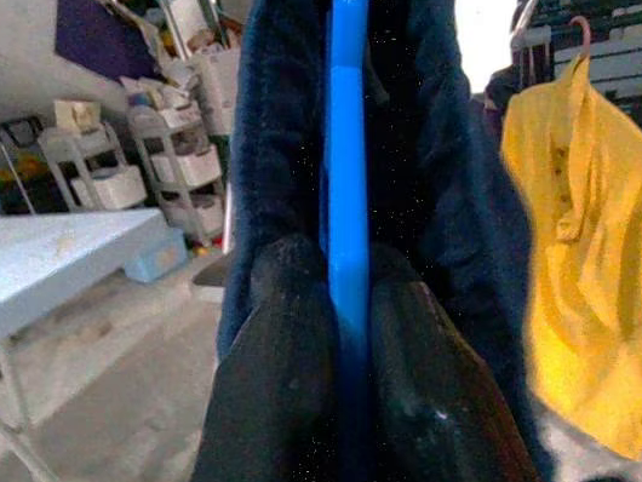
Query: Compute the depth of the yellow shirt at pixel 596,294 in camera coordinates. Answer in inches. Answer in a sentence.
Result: The depth of the yellow shirt at pixel 596,294 is 30.0 in.
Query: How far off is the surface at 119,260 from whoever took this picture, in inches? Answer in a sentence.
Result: Looking through the camera, the surface at 119,260 is about 28.2 in away.
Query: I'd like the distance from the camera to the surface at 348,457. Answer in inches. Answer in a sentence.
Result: Along the camera's viewing axis, the surface at 348,457 is 2.7 in out.
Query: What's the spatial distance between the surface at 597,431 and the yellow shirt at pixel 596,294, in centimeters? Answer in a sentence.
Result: The yellow shirt at pixel 596,294 lies at a distance from the surface at 597,431 of about 26.6 cm.
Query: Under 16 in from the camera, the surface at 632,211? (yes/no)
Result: no
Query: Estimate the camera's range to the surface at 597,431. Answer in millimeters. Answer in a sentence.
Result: The surface at 597,431 lies at roughly 851 mm from the camera.
